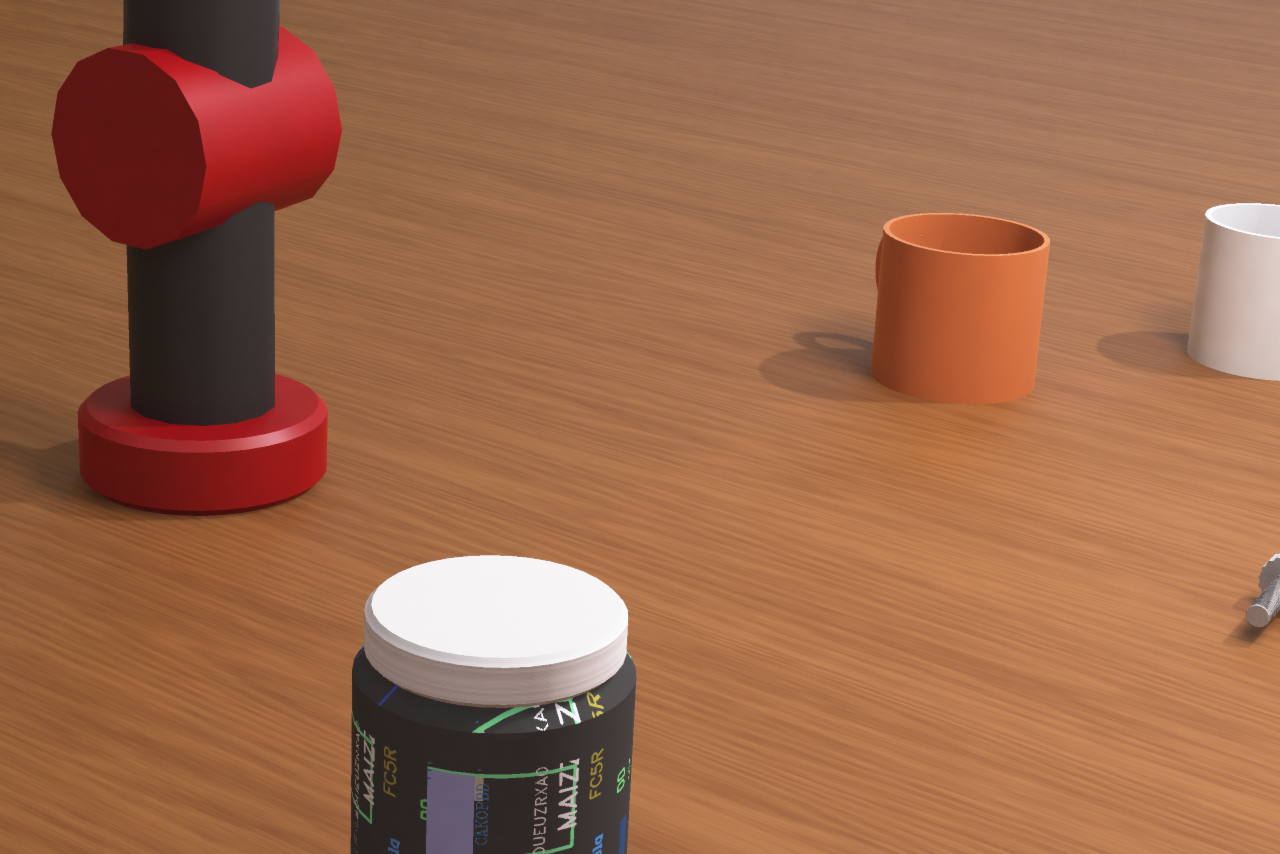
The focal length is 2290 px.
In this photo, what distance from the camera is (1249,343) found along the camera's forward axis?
1.26m

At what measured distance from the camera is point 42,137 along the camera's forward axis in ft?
5.48

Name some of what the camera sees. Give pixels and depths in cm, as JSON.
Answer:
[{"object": "mug", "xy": [959, 307], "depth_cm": 118.1}]

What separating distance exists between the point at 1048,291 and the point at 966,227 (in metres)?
0.18

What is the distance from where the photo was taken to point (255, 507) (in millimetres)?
1006

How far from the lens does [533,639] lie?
24.63 inches

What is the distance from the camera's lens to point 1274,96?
2.07m

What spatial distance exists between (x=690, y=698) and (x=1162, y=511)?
313mm

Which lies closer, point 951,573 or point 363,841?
point 363,841

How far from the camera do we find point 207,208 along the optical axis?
953 millimetres

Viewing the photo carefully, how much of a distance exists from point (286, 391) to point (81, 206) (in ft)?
0.44

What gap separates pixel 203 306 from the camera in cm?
98.9

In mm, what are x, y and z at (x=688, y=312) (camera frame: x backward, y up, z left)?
(-1331, 67, -28)

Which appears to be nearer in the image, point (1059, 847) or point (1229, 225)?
point (1059, 847)

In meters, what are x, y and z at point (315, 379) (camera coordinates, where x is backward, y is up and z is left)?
(-1.183, 0.025, 0.168)

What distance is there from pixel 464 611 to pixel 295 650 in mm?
253

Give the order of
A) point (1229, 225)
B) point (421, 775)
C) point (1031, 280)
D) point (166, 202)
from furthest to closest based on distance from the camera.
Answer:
point (1229, 225) > point (1031, 280) > point (166, 202) > point (421, 775)

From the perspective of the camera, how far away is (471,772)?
0.62m
